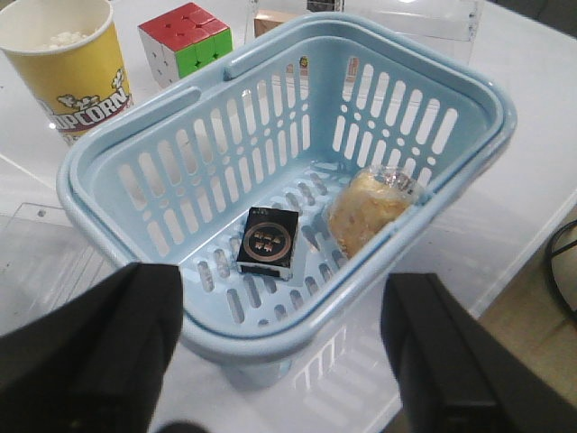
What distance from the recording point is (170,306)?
102 millimetres

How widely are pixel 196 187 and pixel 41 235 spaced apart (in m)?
0.209

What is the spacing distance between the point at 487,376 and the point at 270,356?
6.91 inches

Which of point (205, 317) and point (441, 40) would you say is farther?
point (441, 40)

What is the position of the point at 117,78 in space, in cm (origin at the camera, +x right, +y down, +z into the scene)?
(-18.8, -12.9, 48.7)

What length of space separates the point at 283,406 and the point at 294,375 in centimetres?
2.7

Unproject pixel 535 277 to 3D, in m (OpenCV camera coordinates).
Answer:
(0.743, 0.243, 1.342)

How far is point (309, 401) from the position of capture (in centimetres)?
39.0

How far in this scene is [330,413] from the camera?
0.384 m

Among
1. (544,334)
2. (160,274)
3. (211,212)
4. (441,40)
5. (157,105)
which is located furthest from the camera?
(544,334)

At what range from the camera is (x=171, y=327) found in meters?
0.104

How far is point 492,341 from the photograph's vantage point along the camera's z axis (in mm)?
84

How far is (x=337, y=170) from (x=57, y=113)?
324 millimetres

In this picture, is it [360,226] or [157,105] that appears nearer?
[157,105]

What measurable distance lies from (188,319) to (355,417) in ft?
0.706

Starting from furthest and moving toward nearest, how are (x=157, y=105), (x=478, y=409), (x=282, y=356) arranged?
(x=157, y=105) > (x=282, y=356) > (x=478, y=409)

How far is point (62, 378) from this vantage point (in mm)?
73

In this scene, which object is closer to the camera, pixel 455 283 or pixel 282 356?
pixel 282 356

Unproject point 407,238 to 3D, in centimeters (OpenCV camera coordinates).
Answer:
(7.6, 2.7, 28.4)

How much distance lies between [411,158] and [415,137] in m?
0.025

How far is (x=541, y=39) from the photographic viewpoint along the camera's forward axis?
728mm

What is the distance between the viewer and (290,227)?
0.464 m

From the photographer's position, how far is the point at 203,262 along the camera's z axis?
18.37 inches
